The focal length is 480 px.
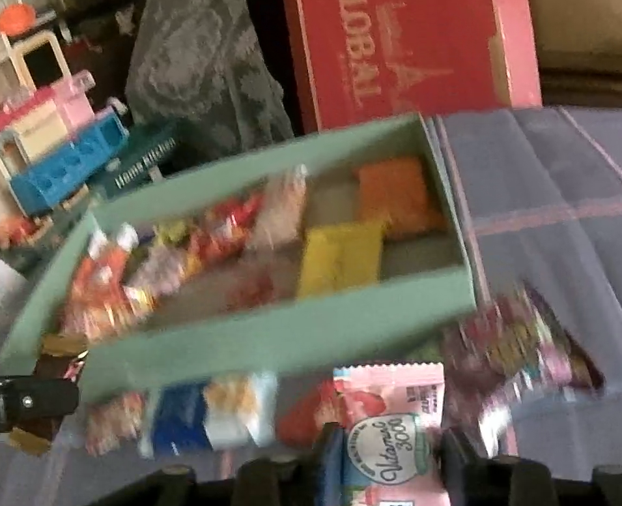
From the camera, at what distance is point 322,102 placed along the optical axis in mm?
680

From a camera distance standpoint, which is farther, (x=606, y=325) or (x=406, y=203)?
(x=406, y=203)

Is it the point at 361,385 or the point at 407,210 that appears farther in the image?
the point at 407,210

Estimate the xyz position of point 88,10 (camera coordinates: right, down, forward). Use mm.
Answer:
(-653, -701, 1156)

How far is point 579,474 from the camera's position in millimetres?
191

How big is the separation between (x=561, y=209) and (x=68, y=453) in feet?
1.42

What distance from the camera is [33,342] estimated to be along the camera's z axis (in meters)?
0.39

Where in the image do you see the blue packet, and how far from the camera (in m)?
(209, 418), 0.283 m

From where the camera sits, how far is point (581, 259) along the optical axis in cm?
30.3

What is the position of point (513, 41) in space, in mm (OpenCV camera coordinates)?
(252, -290, 560)

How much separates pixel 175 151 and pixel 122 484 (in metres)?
0.95

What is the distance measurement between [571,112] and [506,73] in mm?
112

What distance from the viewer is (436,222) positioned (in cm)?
36.9

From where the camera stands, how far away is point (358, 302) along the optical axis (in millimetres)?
269

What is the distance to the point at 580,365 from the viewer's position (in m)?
0.21

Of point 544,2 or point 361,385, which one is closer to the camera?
point 361,385

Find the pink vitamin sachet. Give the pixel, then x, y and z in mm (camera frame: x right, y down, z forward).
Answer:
(398, 464), at (23, 57, 120)

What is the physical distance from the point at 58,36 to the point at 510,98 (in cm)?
126.6

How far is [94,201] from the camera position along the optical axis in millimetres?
903
